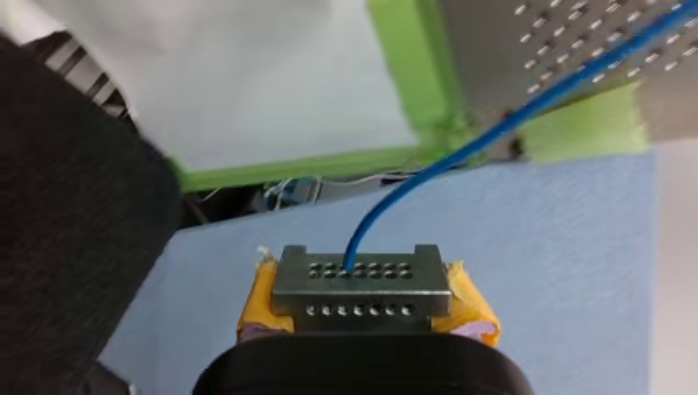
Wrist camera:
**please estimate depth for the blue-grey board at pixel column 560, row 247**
Around 448 millimeters.

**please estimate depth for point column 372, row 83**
Around 361 millimeters.

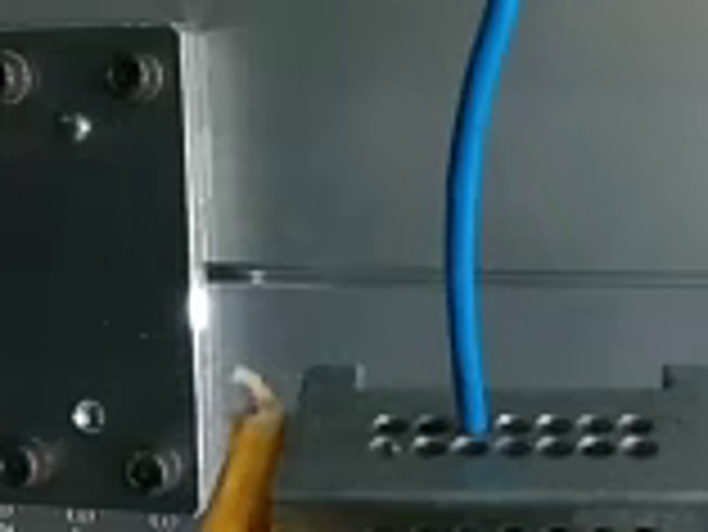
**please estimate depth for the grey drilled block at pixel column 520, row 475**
Around 111 millimeters.

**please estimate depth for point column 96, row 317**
Around 287 millimeters.

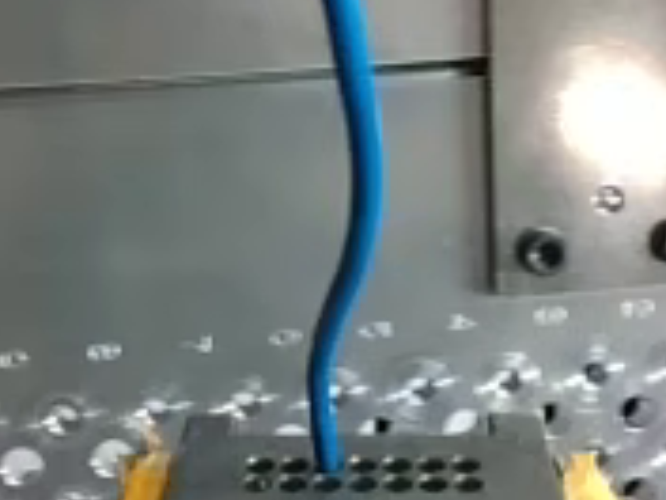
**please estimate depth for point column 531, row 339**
Around 256 millimeters.

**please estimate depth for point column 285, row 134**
Around 246 millimeters.

